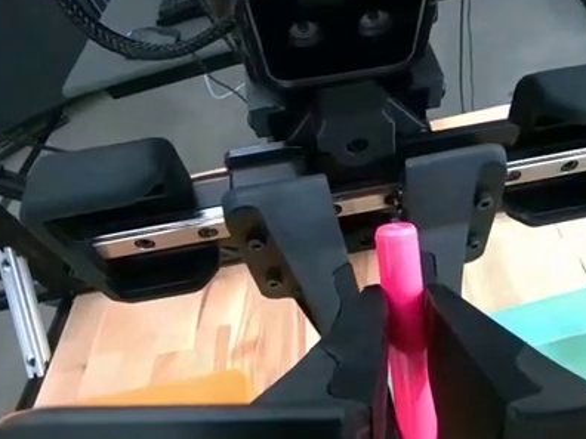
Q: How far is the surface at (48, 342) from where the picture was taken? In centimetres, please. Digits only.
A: 62
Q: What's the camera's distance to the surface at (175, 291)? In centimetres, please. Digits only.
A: 18
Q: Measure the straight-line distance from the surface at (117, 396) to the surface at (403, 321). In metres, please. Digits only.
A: 0.45
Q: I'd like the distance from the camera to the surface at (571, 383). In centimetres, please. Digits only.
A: 6
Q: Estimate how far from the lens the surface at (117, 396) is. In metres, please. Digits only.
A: 0.48
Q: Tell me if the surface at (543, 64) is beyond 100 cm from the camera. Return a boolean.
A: true
